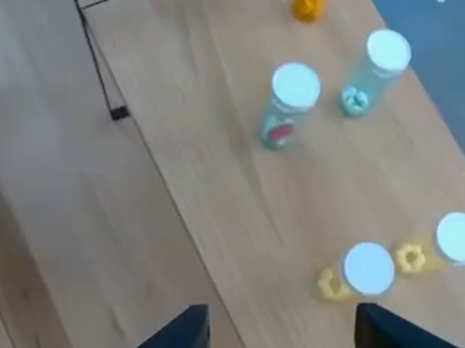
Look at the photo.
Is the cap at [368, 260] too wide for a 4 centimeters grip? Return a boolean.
False
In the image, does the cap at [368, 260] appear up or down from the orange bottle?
down
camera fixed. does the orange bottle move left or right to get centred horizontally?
left
